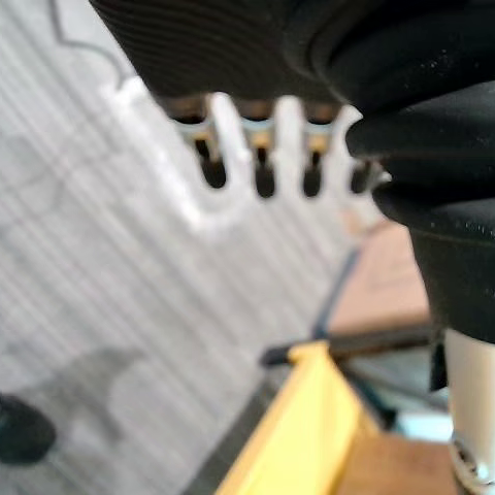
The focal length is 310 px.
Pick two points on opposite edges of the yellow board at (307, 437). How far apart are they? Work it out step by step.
Real span ~ 16.1 cm
Endpoints: (266, 415), (346, 458)
Span in pixels = sqrt((346 - 266)**2 + (458 - 415)**2) = 91 px
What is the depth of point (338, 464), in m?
0.525
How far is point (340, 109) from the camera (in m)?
0.107
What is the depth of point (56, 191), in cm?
55.5
